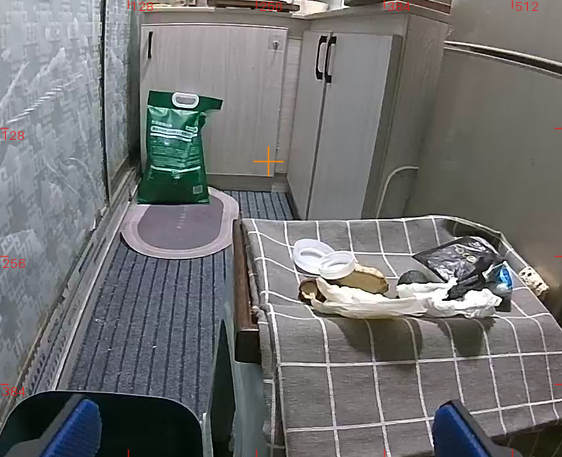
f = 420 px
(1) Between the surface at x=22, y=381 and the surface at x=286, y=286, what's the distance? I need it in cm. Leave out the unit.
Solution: 52.4
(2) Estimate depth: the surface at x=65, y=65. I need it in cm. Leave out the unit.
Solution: 73.5
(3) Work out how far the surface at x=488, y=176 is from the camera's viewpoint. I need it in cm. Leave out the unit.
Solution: 50.9
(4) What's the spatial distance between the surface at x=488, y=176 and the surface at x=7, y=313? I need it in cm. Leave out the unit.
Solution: 72.6
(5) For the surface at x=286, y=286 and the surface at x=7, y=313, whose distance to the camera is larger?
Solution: surface at x=7, y=313
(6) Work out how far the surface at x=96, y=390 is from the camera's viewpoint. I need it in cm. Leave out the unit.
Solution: 72.7
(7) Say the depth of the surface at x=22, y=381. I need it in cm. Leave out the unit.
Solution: 55.8
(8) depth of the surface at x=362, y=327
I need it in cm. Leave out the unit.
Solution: 27.6
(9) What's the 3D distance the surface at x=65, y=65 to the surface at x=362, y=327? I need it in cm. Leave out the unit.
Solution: 79.1
